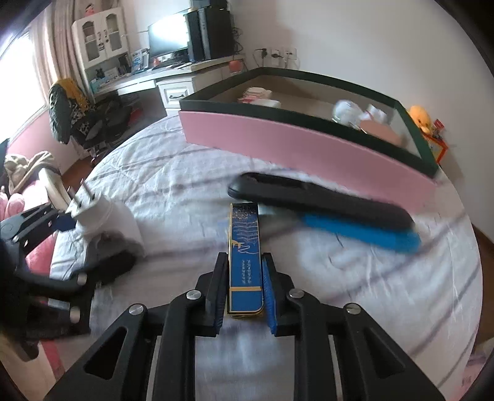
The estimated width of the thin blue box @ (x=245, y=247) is 0.02 metres.
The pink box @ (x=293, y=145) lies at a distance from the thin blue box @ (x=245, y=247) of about 0.10 metres.
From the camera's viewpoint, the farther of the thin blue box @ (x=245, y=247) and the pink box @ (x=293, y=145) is the pink box.
